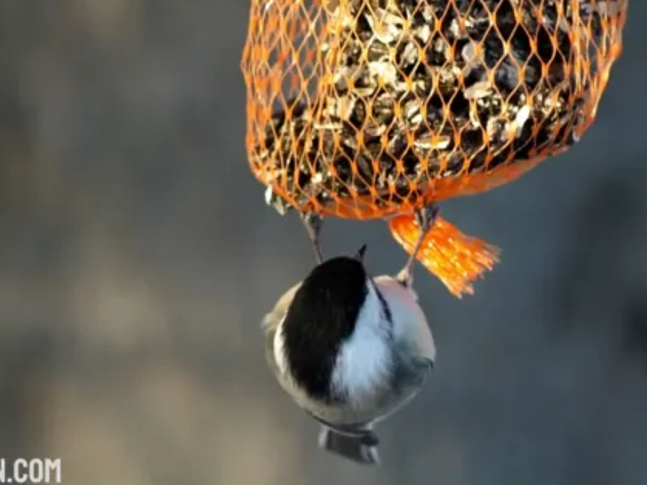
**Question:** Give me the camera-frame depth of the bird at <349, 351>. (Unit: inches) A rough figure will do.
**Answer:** Estimated at 28 in.

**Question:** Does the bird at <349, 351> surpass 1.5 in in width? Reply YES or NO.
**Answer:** YES

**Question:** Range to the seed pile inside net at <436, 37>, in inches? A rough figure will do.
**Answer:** Close to 30 in.

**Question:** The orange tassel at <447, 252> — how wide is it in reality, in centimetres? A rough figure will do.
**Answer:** It's about 2 cm across.

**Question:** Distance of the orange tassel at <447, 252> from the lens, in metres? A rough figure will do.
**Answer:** Maybe 0.80 m.

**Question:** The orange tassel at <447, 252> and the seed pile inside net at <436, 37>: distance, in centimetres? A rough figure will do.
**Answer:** Looks like 10 cm.

